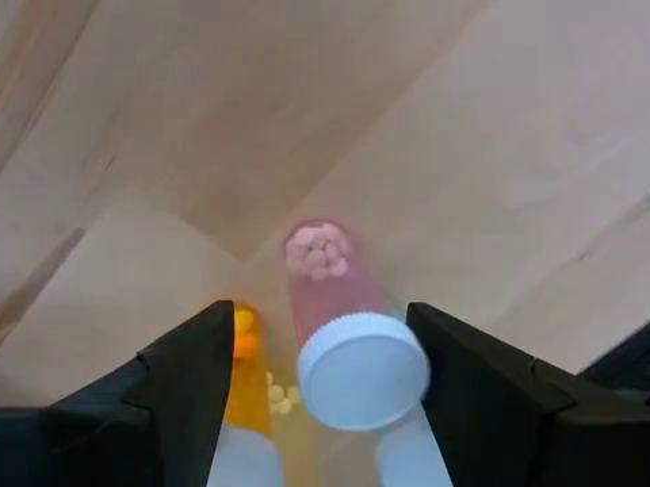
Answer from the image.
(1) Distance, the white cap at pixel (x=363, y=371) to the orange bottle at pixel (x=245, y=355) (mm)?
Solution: 69
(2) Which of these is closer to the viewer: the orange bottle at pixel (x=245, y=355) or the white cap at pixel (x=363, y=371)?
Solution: white cap
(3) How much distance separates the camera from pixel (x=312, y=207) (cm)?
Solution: 14.5
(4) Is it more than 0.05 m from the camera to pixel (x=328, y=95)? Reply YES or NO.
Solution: YES
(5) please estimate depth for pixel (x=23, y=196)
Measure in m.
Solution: 0.127
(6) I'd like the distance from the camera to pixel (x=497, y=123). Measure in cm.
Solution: 14.2
